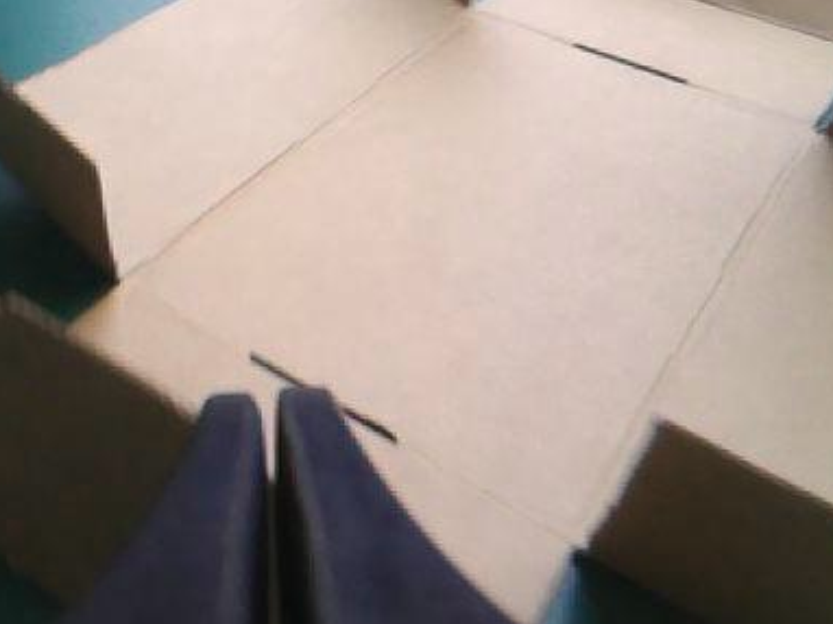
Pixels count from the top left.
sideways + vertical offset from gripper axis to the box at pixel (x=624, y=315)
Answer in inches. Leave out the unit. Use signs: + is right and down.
(+5.3, +4.4)

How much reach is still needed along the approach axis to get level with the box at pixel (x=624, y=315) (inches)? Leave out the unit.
9.9

